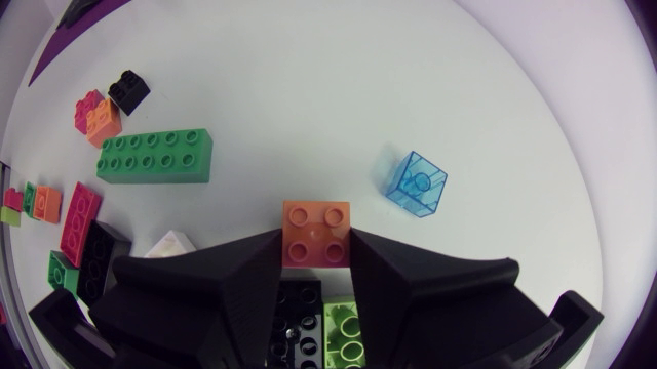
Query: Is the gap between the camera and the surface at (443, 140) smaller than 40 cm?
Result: yes
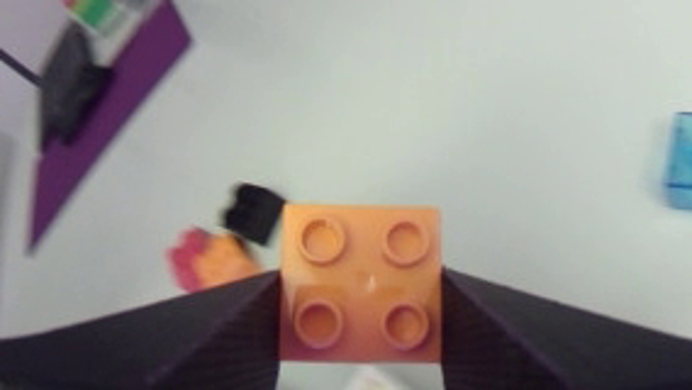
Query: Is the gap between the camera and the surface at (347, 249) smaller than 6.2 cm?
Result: no
